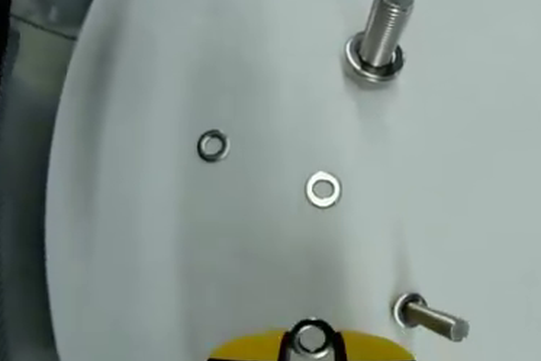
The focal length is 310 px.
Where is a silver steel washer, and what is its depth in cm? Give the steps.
Position in the image: (322, 177)
Opposite edges: (322, 171), (322, 208)
Size in the image = 208 - 171 = 37 px
True size ≈ 2.0 cm
Distance from the camera = focal length * true size / size in the image = 310 * 2.0 / 37 = 16.8 cm
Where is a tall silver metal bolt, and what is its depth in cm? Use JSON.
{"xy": [373, 54], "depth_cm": 15.4}
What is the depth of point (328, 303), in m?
0.15
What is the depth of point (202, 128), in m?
0.17
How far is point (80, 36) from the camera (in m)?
0.19
